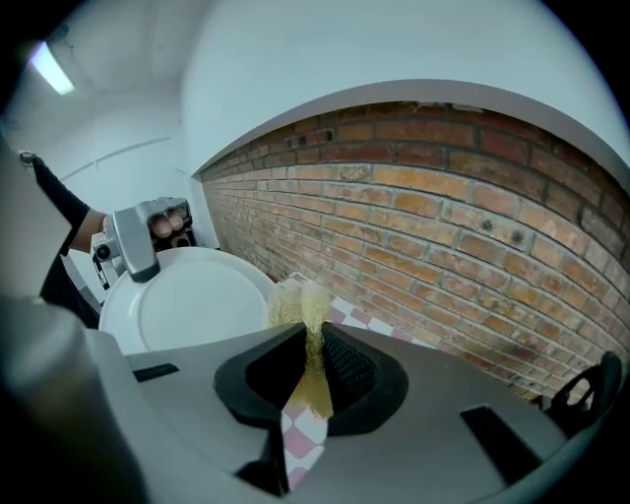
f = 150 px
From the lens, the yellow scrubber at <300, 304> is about 0.113 meters away.
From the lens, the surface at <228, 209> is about 1.317 meters away.
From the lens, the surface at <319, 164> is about 0.464 meters away.
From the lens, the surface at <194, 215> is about 2.139 meters away.
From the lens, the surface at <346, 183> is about 0.429 meters away.
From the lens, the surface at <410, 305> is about 0.424 meters away.
